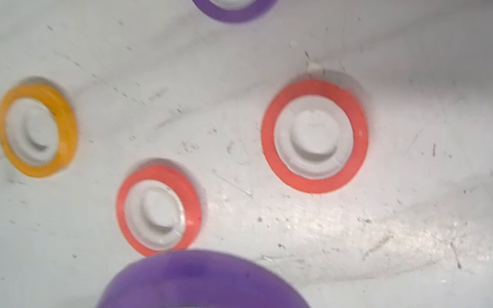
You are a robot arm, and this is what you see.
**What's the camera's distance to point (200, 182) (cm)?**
Around 23.5 cm

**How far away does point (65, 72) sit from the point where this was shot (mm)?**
Around 250 mm

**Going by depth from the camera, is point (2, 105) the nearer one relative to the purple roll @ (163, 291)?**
No

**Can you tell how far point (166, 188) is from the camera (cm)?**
Around 24.0 cm

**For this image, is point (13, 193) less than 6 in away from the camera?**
No

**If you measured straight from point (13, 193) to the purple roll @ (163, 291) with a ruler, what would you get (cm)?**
Around 23.8 cm

